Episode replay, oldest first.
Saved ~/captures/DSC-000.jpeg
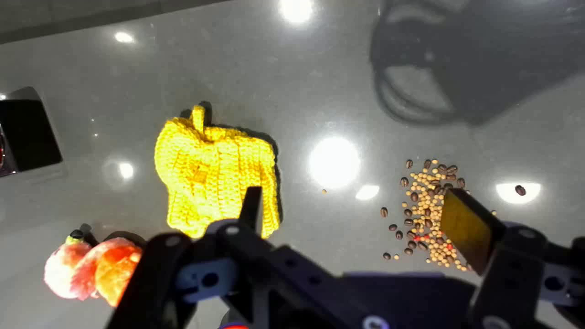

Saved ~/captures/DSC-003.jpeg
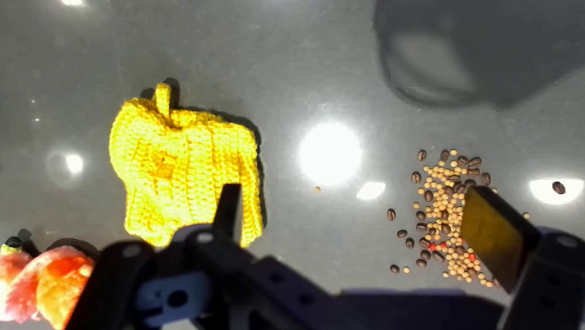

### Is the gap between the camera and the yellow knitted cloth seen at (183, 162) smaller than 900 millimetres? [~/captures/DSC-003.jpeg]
yes

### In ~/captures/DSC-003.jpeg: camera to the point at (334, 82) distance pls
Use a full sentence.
The point at (334, 82) appears at a camera distance of 416 millimetres.

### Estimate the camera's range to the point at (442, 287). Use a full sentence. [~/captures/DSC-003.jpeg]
The point at (442, 287) lies at roughly 438 millimetres from the camera.

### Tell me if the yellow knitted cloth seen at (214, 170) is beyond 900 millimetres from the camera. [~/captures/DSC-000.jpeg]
no

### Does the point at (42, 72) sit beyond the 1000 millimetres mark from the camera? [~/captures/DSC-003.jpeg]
no

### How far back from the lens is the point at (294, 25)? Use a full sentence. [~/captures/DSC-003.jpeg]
The estimated depth of the point at (294, 25) from the camera is 412 millimetres.

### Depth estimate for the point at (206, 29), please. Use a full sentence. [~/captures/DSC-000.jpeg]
The depth of the point at (206, 29) is 440 millimetres.

